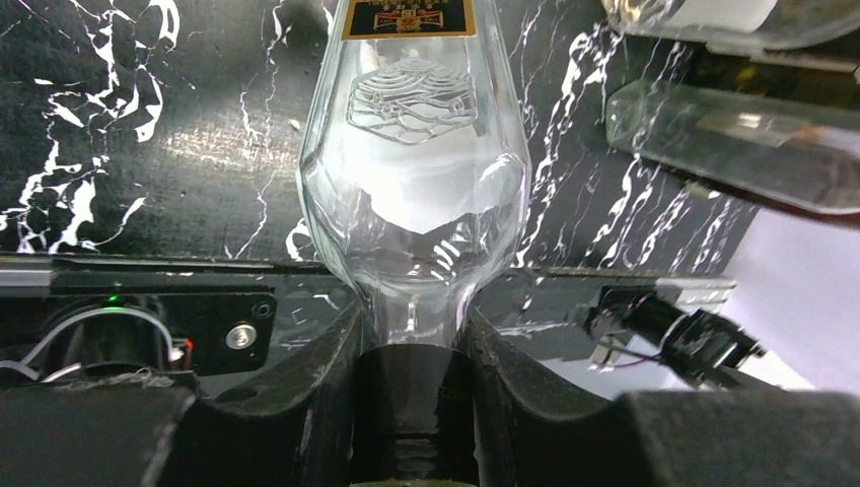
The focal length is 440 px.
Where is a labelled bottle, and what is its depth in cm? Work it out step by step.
Location: (413, 178)
Edges: (297, 172), (529, 172)
Size in pixels = 529 - 297 = 232 px
Actual size ~ 5.8 cm
Distance = focal length * actual size / size in pixels = 440 * 5.8 / 232 = 11.0 cm
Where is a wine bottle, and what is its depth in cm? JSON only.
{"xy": [744, 25], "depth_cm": 30.1}
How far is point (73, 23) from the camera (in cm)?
20.1
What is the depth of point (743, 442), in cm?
3.1
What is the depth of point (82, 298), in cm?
24.5
